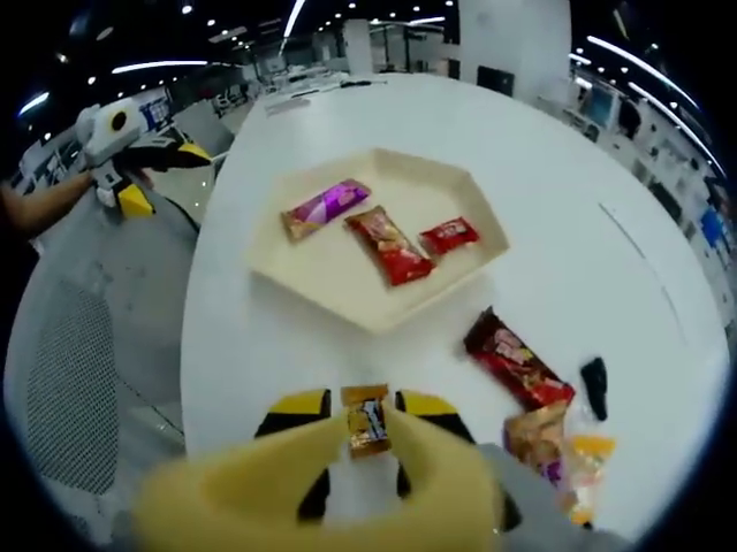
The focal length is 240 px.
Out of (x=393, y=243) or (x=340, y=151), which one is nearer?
(x=393, y=243)

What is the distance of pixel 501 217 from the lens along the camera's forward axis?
216 millimetres

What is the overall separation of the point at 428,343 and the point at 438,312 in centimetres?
2.5

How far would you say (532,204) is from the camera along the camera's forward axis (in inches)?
9.01

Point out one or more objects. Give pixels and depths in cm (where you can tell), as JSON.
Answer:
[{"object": "purple packet", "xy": [327, 206], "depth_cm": 21.1}, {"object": "cream hexagonal tray", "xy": [346, 308], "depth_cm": 16.7}, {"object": "grey mesh chair", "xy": [69, 368]}, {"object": "dark red packet", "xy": [516, 359], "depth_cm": 12.3}, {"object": "orange packet", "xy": [536, 435], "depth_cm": 9.2}, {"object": "yellow packet", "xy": [582, 460]}]

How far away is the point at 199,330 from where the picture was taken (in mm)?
171

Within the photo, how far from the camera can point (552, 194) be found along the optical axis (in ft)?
0.793

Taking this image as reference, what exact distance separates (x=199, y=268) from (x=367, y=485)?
0.246 meters

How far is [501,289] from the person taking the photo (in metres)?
0.168

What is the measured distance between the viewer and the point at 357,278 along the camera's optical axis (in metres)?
0.181

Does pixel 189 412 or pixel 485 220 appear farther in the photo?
pixel 485 220

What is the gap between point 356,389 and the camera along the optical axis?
125 millimetres

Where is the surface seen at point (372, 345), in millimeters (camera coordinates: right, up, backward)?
(6, -41, -154)

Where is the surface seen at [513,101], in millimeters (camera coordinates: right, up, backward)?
(643, 777, -662)

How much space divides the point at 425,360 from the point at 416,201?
0.157 meters

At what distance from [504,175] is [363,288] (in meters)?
0.265

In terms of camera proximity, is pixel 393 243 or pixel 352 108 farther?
pixel 352 108

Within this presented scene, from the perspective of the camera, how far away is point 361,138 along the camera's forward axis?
358 millimetres
